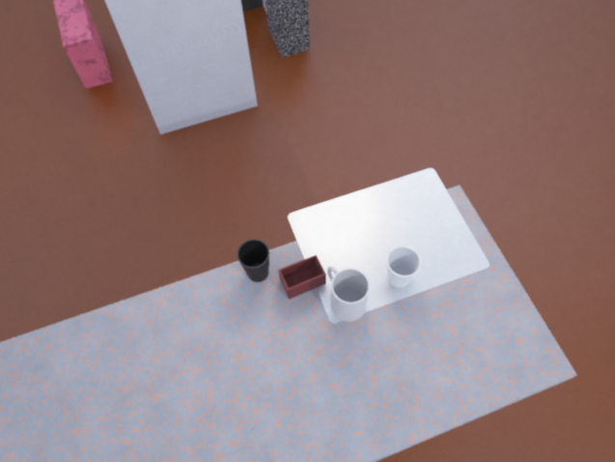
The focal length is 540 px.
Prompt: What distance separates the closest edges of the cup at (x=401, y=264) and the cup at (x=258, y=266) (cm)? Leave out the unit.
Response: 25.6

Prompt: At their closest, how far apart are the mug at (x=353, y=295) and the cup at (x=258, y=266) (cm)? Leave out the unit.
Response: 13.0

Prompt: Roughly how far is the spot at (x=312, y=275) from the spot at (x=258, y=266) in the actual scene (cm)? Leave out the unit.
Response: 15.0

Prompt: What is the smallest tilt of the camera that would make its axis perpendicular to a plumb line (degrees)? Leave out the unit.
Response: 61

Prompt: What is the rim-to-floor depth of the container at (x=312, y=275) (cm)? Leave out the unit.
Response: 4.9

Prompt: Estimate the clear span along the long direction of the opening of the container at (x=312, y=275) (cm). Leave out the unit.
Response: 8.6

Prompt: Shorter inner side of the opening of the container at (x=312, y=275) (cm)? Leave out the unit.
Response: 4.7

